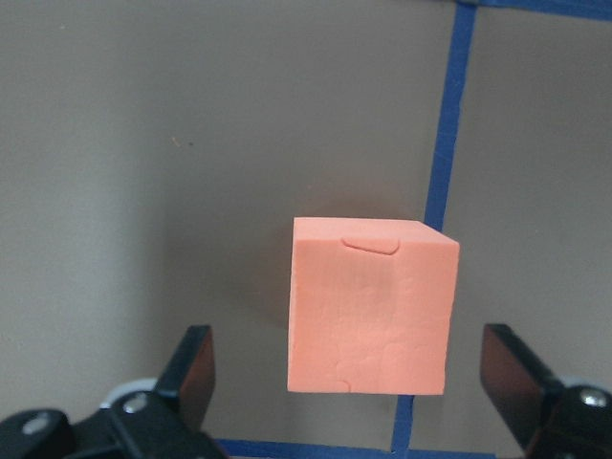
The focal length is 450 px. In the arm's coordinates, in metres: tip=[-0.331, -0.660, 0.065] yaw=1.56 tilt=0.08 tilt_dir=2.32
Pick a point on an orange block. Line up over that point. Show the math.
Orange block: at (373, 281)
Going straight down, the gripper lands at: (343, 327)
Error right in the image ≈ 0.011 m
Error up in the image ≈ 0.017 m
Image right, in the arm's axes = (cos(yaw), sin(yaw)) = (cos(1.56), sin(1.56)) = (0.011, 1.000)
Image up, in the arm's axes = (-sin(yaw), cos(yaw)) = (-1.000, 0.011)
Move = error right × image right + error up × image up = 0.011 × (0.011, 1.000) + 0.017 × (-1.000, 0.011) = (-0.017, 0.011) m
Target = tip + move = (-0.331, -0.660) + (-0.017, 0.011) = (-0.348, -0.649) m
Distance to move = √((-0.017)² + 0.011²) = 0.02025 m
Lined up already (within 0.02 m)? 0.02025 ≥ 0.02, so no
